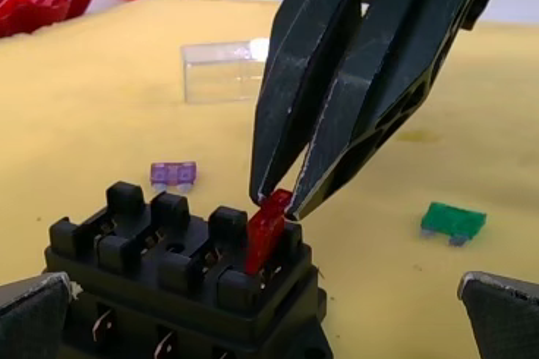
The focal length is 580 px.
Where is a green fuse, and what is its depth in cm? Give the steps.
Pixel: (460, 224)
Edges: (422, 218), (477, 231)
Apparent span = √((477 − 422)² + (231 − 218)²) = 57 px
Real span ≈ 1.8 cm
Depth = focal length × real span / apparent span = 580 × 1.8 / 57 = 18.3 cm
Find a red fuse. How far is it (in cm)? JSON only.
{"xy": [267, 224], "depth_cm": 12.8}
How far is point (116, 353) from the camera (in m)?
0.146
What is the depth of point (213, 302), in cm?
13.0
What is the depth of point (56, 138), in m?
0.290
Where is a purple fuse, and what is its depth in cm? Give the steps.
Pixel: (179, 175)
Edges: (151, 177), (195, 177)
Apparent span = 195 − 151 = 44 px
Real span ≈ 1.8 cm
Depth = focal length × real span / apparent span = 580 × 1.8 / 44 = 23.7 cm
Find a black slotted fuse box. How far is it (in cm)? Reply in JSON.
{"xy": [202, 339], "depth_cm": 13.2}
